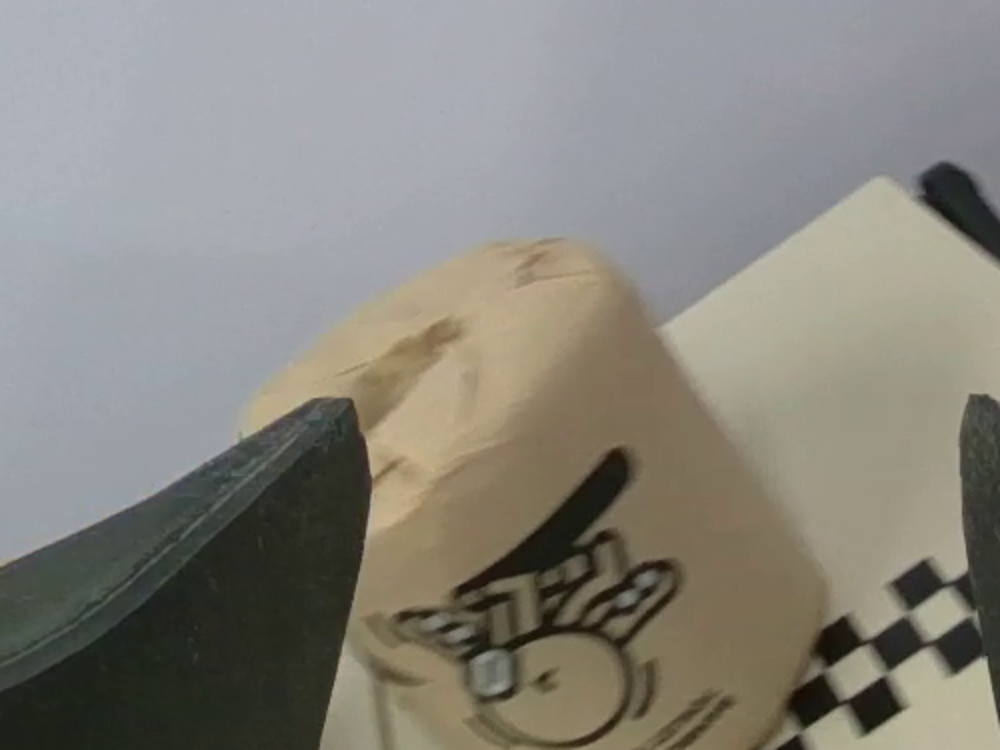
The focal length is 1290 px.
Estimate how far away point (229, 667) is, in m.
0.105
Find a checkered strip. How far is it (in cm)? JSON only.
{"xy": [931, 633], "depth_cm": 30.5}
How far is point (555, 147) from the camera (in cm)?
53.5
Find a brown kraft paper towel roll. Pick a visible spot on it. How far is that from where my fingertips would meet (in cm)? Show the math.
Where the fingertips would meet: at (655, 430), depth ≈ 14.9 cm
Brown kraft paper towel roll: at (585, 619), depth ≈ 27.0 cm
Ahead = object depth - fingertip depth = 27.0 - 14.9 = 12.1 cm
Right of the fingertips ≈ -1.5 cm
Down from the fingertips ≈ 5.4 cm
Straight-line distance = √(ahead² + right² + down²) = √(12.1² + (-1.5)² + 5.4²) = 13.3 cm
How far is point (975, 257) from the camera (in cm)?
40.1
